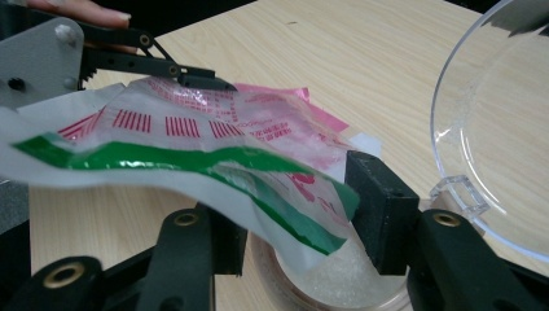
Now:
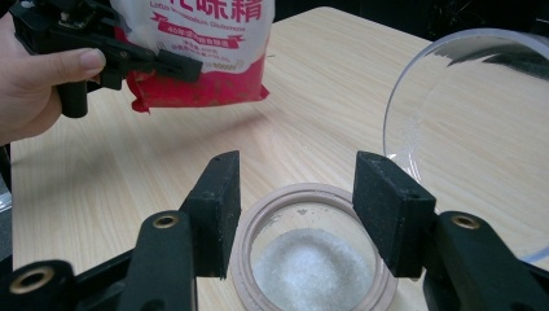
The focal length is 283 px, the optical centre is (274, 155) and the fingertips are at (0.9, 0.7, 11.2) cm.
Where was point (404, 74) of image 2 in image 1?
[462, 42]
